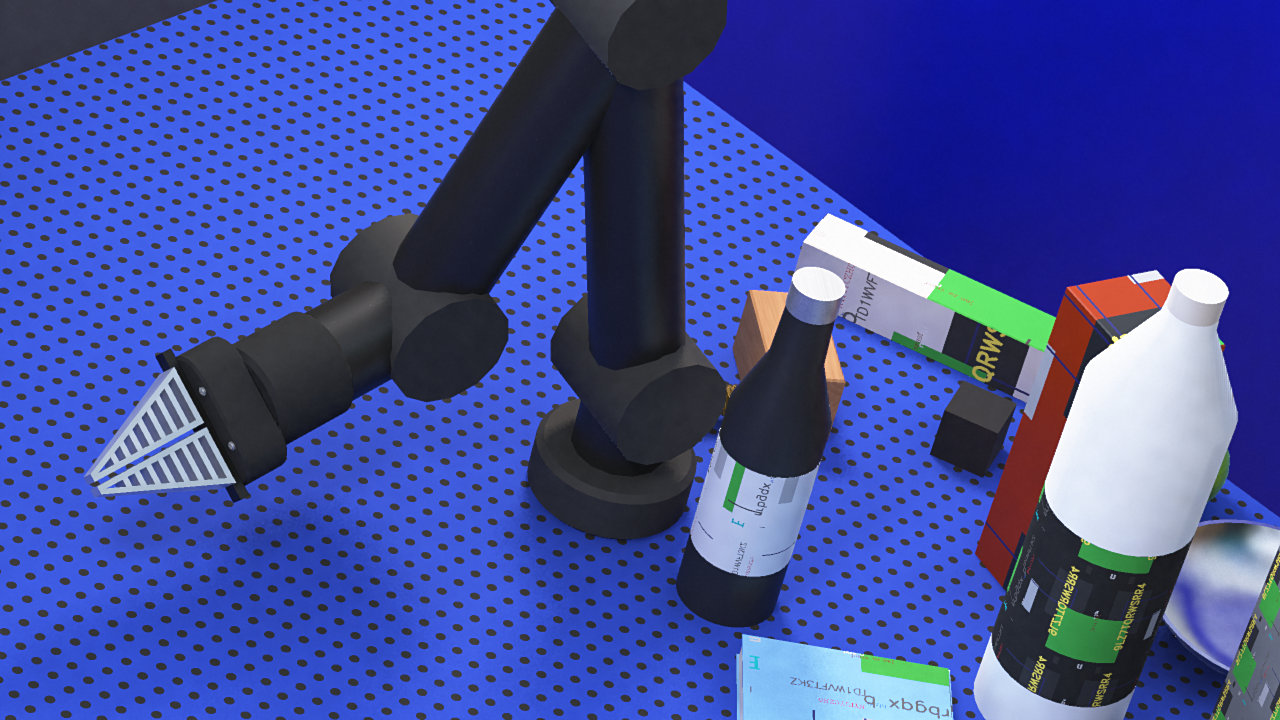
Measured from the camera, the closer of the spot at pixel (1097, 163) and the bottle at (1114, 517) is the bottle at (1114, 517).
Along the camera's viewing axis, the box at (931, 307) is 276 cm out.
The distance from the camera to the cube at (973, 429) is 268 cm.
